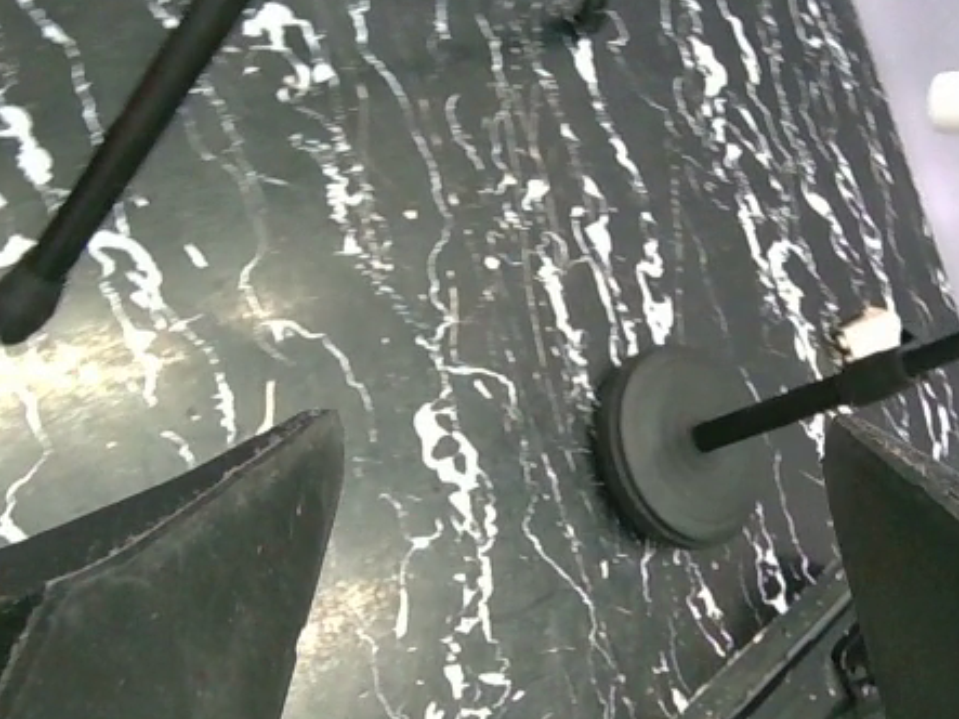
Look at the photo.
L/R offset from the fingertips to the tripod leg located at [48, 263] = Left 170mm.
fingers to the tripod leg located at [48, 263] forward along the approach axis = 104mm.
